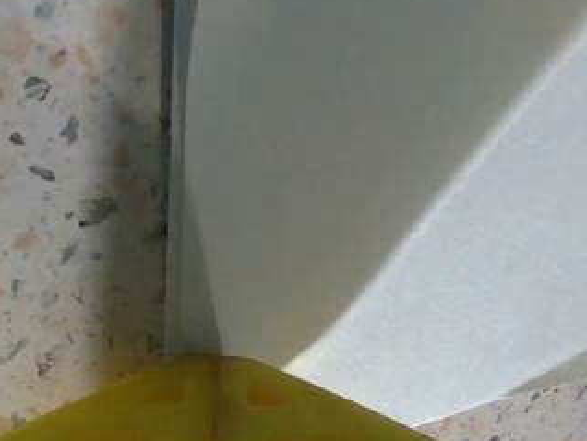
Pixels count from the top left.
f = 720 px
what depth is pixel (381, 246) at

roughly 10.2 centimeters

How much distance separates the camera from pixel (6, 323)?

roughly 7.7 centimeters

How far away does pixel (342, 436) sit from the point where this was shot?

roughly 7.5 centimeters

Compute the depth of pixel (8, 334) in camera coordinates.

roughly 7.7 centimeters

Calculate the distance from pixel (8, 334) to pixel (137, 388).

roughly 1.6 centimeters

